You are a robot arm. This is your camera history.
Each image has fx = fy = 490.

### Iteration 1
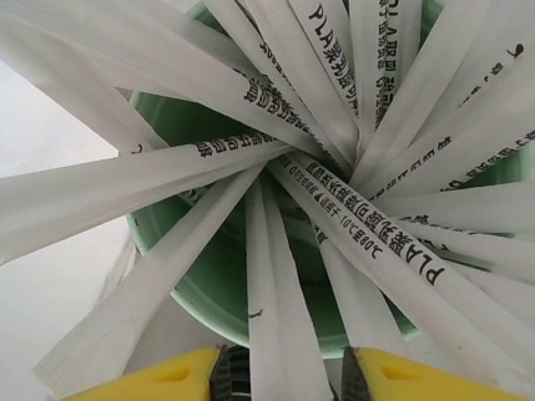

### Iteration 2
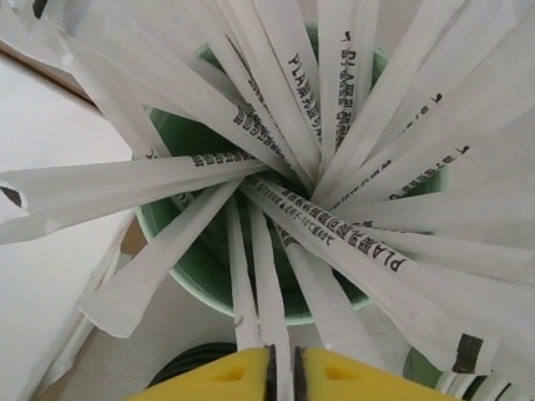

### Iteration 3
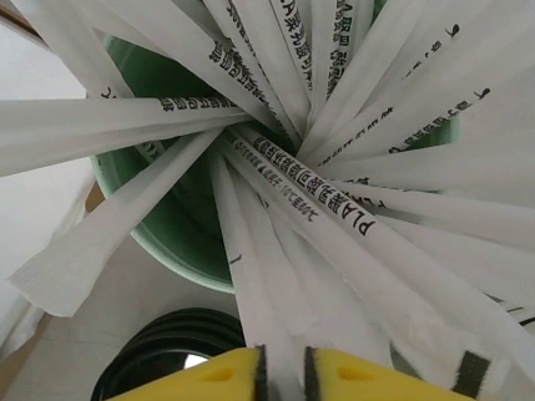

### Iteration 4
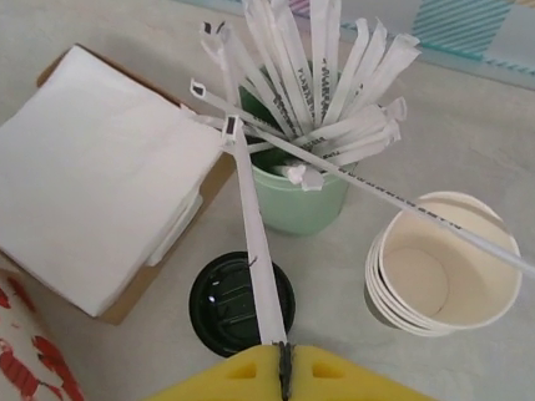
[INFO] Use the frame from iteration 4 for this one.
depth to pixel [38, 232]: 44.3 centimetres
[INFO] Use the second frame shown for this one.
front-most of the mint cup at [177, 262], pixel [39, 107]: the mint cup at [177, 262]
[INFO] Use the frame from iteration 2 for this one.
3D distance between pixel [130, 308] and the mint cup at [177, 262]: 2.4 centimetres
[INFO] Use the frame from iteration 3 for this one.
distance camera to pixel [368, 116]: 14.6 centimetres
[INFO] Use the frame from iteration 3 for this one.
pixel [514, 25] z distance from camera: 10.8 centimetres
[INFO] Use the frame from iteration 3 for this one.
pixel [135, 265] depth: 28.9 centimetres
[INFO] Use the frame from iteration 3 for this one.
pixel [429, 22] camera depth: 12.6 centimetres
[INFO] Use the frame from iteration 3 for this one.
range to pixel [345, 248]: 12.0 centimetres
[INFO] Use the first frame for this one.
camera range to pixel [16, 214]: 8.9 centimetres
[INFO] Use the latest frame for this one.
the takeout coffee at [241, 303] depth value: 43.2 centimetres
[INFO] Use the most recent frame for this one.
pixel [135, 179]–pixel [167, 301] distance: 12.3 centimetres
